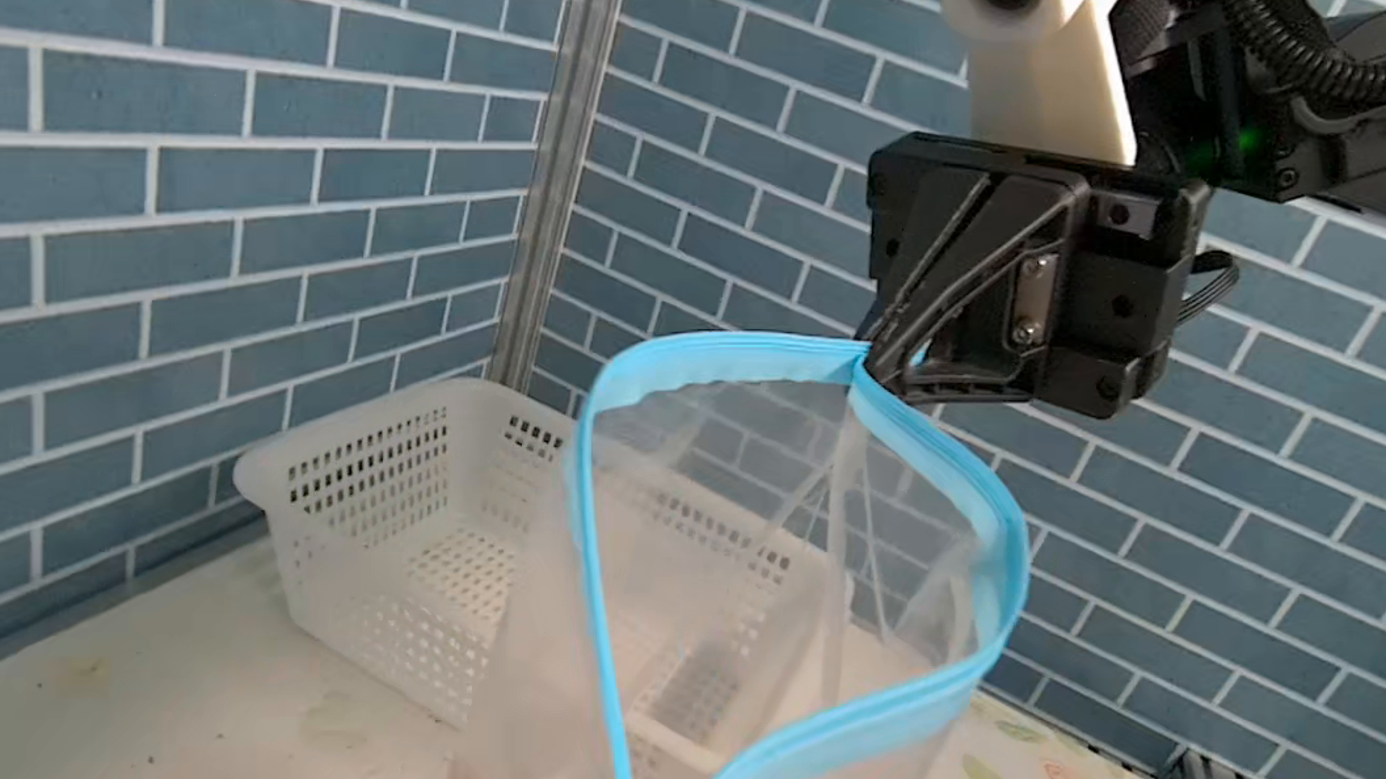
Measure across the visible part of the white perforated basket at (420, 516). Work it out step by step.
Real size: about 21.7 cm
Edge pixels: (325, 644), (454, 379)
Size in the image = sqrt((454 - 325)^2 + (644 - 379)^2) = 295 px
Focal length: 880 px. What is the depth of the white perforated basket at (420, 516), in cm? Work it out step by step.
Depth = focal length * real size / size in the image = 880 * 21.7 / 295 = 64.7 cm
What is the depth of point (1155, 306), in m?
0.258
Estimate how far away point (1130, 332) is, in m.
0.264
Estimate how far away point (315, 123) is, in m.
0.565
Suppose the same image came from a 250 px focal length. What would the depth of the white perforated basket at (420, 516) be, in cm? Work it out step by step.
Depth = focal length * real size / size in the image = 250 * 21.7 / 295 = 18.4 cm
